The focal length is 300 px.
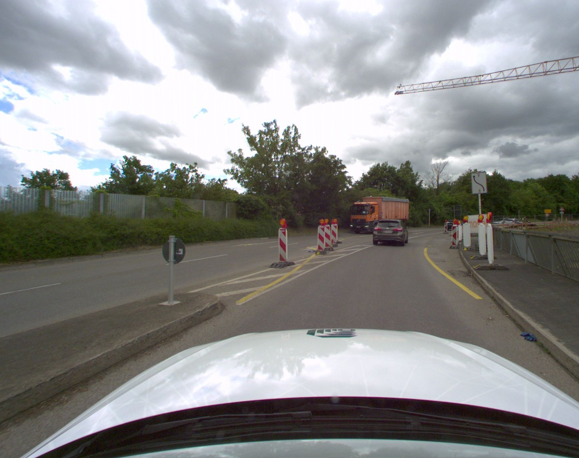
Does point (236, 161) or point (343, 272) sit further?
point (236, 161)

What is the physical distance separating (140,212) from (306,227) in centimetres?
1655

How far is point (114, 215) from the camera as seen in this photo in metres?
15.0

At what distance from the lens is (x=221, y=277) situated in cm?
758

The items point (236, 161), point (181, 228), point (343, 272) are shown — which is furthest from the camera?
point (236, 161)

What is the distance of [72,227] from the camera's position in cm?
1272

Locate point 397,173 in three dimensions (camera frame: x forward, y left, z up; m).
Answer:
(49.22, -18.77, 9.39)

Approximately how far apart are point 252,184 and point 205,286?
20.8m

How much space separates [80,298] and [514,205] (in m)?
74.5

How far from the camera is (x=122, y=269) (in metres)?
9.53

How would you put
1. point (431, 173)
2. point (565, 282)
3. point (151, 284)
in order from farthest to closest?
point (431, 173), point (151, 284), point (565, 282)

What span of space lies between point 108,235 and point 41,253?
2.36 m

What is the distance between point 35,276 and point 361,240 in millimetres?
15915

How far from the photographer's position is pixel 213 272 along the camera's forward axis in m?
8.60

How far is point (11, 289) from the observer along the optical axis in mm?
7226

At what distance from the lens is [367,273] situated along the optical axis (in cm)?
774

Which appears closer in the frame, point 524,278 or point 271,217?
point 524,278

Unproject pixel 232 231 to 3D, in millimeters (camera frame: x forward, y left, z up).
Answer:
(19680, 3510, -116)

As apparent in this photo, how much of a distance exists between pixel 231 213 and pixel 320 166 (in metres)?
10.3

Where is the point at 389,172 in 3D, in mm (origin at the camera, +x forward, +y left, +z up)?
(49558, -17423, 9704)

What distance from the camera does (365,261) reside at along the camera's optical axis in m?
9.80

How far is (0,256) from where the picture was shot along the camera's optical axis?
10578mm

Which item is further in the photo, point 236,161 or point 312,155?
point 312,155
